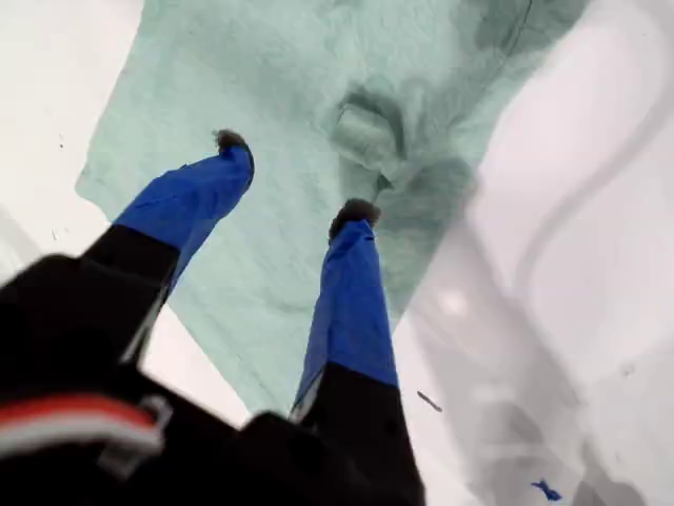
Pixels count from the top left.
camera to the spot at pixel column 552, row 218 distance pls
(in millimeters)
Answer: approximately 231 millimeters
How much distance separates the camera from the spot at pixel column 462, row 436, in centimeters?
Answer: approximately 28.6 centimeters
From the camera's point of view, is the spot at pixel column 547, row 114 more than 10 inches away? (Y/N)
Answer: N
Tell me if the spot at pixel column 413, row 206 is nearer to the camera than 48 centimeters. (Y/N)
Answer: Y
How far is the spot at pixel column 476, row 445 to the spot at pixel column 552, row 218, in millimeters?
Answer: approximately 133 millimeters
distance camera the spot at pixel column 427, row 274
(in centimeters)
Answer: approximately 26.7 centimeters
